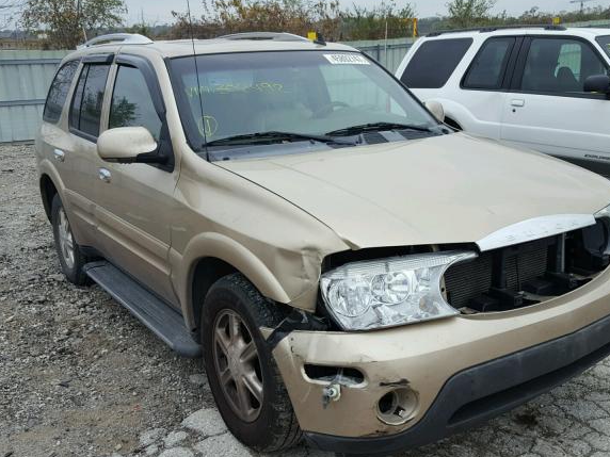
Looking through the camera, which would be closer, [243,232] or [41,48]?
[243,232]

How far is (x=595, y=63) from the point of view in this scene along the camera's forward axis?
6595 millimetres

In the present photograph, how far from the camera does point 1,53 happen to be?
15015 mm

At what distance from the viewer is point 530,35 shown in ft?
23.4

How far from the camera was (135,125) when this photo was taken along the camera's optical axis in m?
3.89

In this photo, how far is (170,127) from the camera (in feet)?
11.2

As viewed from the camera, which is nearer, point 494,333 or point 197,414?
point 494,333

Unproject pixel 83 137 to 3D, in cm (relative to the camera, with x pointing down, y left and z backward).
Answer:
(-62, 152, -460)

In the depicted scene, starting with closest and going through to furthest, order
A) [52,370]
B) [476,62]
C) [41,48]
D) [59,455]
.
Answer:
[59,455]
[52,370]
[476,62]
[41,48]

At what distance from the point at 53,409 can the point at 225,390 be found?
1.12 metres

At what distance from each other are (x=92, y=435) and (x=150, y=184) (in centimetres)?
131

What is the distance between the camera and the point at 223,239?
2.83 meters

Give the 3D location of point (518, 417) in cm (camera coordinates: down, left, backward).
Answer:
(93, -105, -322)

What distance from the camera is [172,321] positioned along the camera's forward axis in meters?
3.70

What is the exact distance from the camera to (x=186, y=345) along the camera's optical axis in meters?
3.38

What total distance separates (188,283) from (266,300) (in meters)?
0.70

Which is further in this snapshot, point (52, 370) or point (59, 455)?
point (52, 370)

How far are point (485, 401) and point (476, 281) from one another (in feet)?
1.56

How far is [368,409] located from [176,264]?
140cm

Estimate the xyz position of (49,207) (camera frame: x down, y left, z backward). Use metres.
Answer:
(-0.19, 2.25, -5.87)

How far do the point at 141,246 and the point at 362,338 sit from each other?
1853 mm

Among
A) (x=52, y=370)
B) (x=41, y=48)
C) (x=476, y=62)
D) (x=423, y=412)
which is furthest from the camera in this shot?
(x=41, y=48)

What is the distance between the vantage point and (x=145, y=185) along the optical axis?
11.7ft
